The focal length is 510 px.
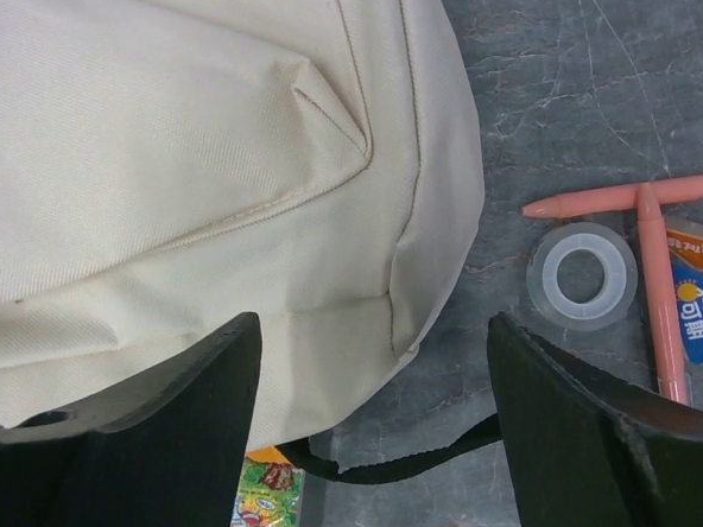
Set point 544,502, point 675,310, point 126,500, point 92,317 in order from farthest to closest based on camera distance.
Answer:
point 675,310, point 92,317, point 544,502, point 126,500

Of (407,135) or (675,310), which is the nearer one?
(407,135)

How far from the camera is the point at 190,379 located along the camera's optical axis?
95 mm

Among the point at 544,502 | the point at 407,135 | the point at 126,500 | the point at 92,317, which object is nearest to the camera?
the point at 126,500

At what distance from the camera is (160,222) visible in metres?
0.174

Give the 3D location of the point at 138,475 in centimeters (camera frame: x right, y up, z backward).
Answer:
(-3.0, -3.0, -7.3)

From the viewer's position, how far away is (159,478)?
3.13 inches

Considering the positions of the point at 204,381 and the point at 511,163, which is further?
the point at 511,163

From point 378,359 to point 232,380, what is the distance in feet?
0.208

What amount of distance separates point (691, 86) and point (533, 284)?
4.89 inches

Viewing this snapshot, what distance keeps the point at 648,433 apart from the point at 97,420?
7.4 centimetres

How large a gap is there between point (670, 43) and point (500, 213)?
0.117 metres

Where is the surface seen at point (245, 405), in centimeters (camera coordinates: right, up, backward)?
(-2.6, -3.5, -12.6)

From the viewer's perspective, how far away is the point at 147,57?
6.73 inches

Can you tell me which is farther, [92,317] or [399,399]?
[399,399]

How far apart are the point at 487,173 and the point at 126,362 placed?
0.171m

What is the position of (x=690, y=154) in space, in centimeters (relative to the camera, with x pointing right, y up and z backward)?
(16.3, 5.2, -23.6)

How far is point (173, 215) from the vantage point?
0.568 ft

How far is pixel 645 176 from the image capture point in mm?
237

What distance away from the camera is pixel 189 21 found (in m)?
0.170

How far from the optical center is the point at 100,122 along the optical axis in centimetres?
17.2

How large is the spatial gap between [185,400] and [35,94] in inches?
5.53

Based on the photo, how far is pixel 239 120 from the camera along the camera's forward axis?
166 mm
